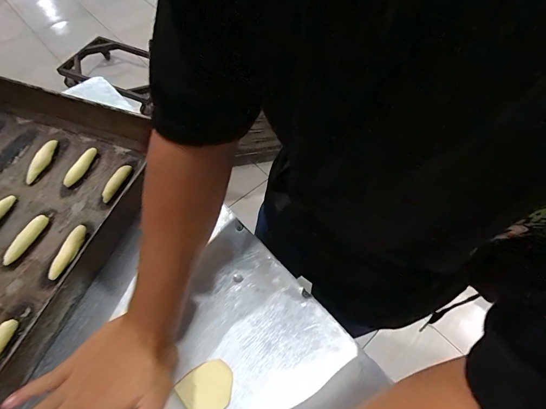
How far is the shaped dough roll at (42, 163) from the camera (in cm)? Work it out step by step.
Edges: (53, 139), (27, 184)
Physical span ≈ 7.8 cm
Apparent span = √((53 − 27)² + (184 − 139)²) = 52 px
Focal length ≈ 310 px
Distance from the camera = focal length × physical span / apparent span = 310 × 7.8 / 52 = 46.5 cm
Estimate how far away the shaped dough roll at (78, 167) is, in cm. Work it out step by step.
Edges: (96, 149), (64, 186)
Physical span ≈ 7.2 cm
Apparent span = √((96 − 64)² + (186 − 149)²) = 49 px
Distance from the camera = focal length × physical span / apparent span = 310 × 7.2 / 49 = 45.6 cm
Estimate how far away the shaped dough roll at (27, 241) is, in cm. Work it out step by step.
Edges: (46, 215), (2, 264)
Physical span ≈ 8.4 cm
Apparent span = √((46 − 2)² + (264 − 215)²) = 66 px
Distance from the camera = focal length × physical span / apparent span = 310 × 8.4 / 66 = 39.5 cm
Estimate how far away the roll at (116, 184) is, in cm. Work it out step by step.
Edges: (130, 165), (102, 201)
Physical span ≈ 6.5 cm
Apparent span = √((130 − 102)² + (201 − 165)²) = 46 px
Distance from the camera = focal length × physical span / apparent span = 310 × 6.5 / 46 = 43.8 cm
